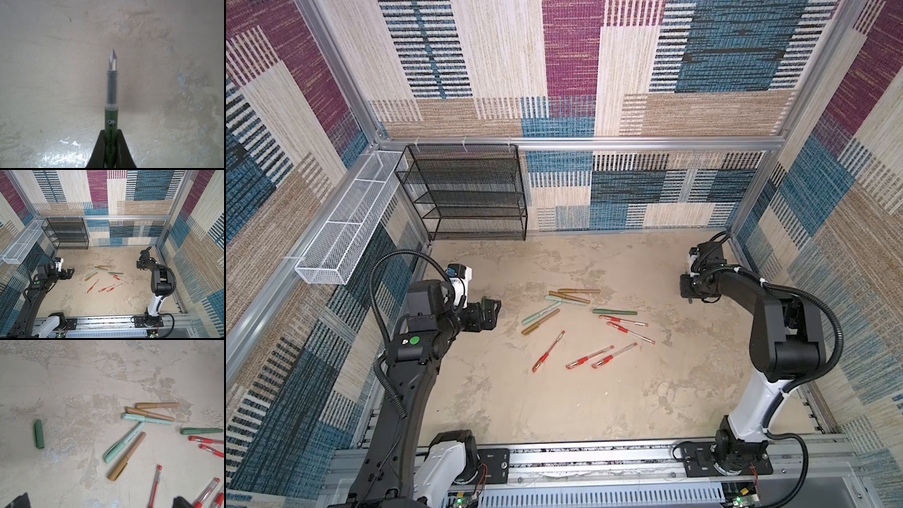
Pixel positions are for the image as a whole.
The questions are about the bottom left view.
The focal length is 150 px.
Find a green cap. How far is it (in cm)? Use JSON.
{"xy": [39, 434], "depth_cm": 30.5}
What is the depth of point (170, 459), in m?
0.359
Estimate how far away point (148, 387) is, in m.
0.437
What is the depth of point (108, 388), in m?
0.405
